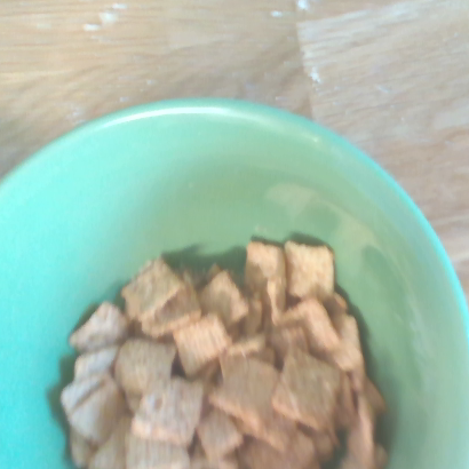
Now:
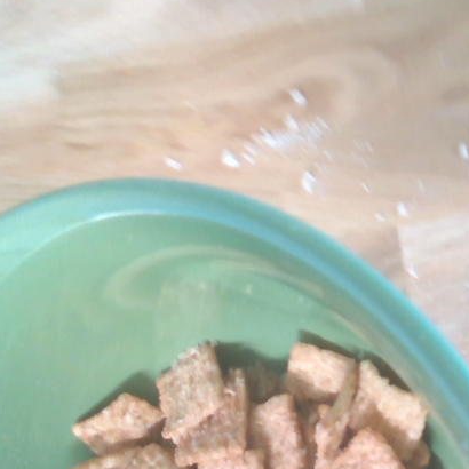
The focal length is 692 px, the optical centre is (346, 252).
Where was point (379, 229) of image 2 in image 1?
[275, 28]
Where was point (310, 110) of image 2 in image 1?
out of view
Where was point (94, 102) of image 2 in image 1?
out of view
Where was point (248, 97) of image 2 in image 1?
out of view
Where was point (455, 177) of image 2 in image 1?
out of view
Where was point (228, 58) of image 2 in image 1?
out of view
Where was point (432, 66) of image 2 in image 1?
out of view
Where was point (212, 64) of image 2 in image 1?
out of view
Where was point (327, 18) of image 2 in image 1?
out of view
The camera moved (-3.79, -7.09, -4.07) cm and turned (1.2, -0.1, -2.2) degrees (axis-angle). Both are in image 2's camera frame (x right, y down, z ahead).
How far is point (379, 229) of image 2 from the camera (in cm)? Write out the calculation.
Same point in image 1: (275, 28)
Lens distortion: small
Corrected for the turn = (275, 28) rotated by (-1.2, 0.1, 2.2) degrees = (285, 41)
Disparity in y = 41 − 229 = -188 px
Pixels from centre = 41 − 252 = -211 px
Depth = (focal length × move down − pixels from centre × move ahead) ÷ disparity = (692 × (-7.09) − (-211) × (-4.07)) ÷ (-188) = (-4906.28 − 858.77) ÷ (-188) = -5765.05 ÷ (-188) = 30.7 cm
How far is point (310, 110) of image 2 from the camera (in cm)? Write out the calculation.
Same point in image 1: out of view, so can't triangulate
Estimated depth ≈ 31.4 cm
